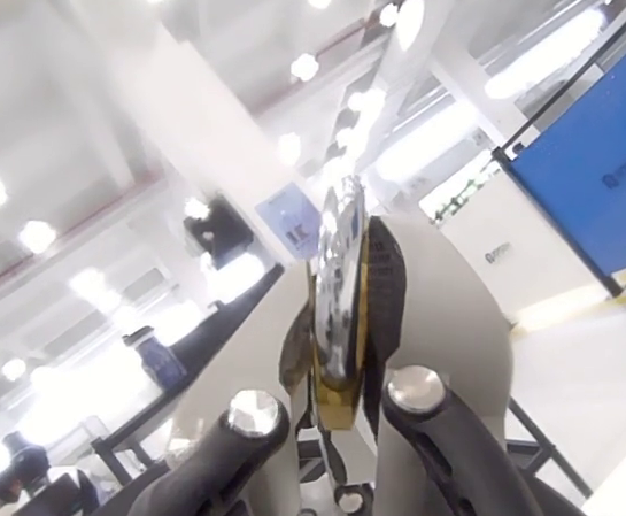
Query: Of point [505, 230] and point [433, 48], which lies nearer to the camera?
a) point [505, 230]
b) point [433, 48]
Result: a
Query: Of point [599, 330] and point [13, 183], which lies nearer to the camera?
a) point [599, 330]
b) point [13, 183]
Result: a
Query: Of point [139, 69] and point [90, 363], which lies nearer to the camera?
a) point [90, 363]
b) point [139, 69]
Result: b
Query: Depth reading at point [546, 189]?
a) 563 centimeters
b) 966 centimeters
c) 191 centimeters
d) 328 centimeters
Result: d
